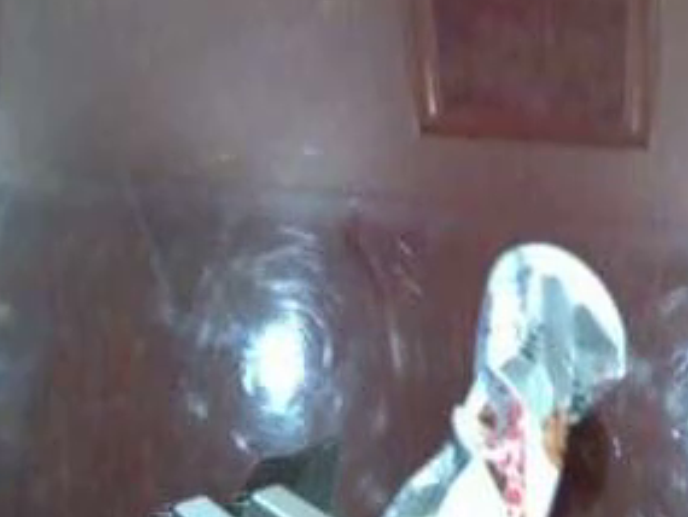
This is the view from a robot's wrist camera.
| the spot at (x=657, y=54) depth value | 42.8cm. |
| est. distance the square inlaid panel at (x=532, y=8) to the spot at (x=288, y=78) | 15.3cm. |
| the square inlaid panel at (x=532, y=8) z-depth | 47.1cm. |
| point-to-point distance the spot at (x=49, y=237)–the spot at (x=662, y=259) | 31.7cm. |
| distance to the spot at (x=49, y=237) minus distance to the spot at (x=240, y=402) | 8.1cm. |
